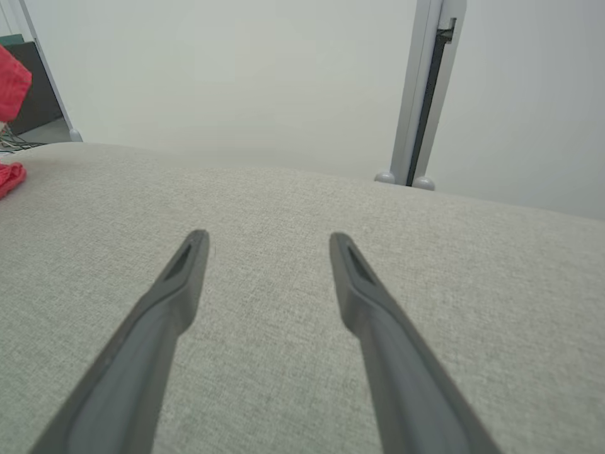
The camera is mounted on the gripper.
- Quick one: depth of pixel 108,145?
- 0.478 m.
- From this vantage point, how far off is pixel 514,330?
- 0.178 m.
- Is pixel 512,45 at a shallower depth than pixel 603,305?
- No.
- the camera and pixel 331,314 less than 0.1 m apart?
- No.
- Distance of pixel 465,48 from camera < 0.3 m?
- No.
